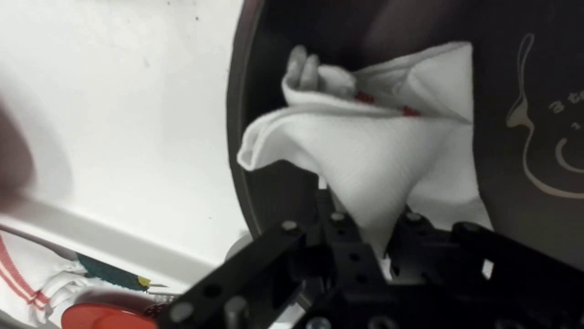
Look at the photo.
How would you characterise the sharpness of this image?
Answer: Somewhat soft and blurry.
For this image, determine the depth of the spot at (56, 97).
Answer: 0.230 metres
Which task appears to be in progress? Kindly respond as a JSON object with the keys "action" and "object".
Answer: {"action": "grasping or moving", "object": "cloth"}
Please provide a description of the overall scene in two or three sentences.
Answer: A dark gripper at the bottom of the view is positioned at a crumpled white cloth with small red markings, which lies over a dark, rounded surface bearing light printed drawings. To the left is a plain white surface, and the lower left corner contains a white fabric item with red stripes and a red object.
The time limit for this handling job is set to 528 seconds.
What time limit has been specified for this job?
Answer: The specified time limit is 528 seconds.
